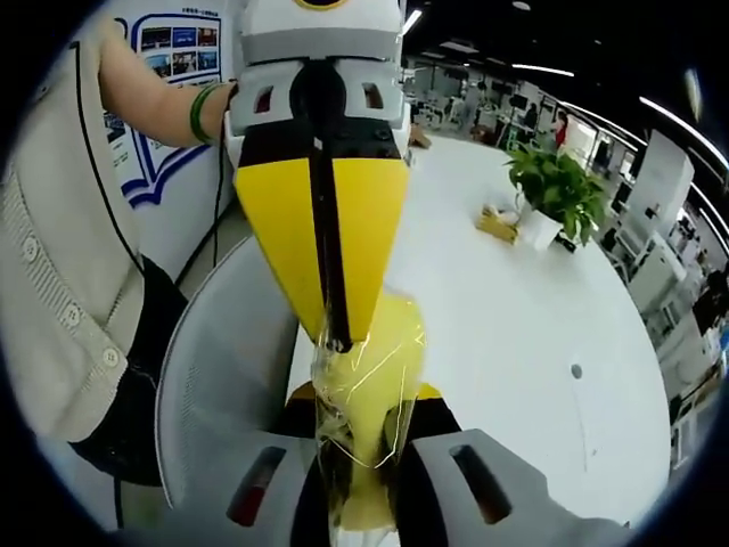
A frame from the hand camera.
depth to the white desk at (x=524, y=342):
41.3 cm
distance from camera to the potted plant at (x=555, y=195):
45.5 cm
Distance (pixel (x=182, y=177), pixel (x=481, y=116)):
582.9 cm
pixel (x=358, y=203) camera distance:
6.4 cm
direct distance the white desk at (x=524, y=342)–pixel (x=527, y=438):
20.7 cm
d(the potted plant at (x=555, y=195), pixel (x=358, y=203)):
64.8 cm
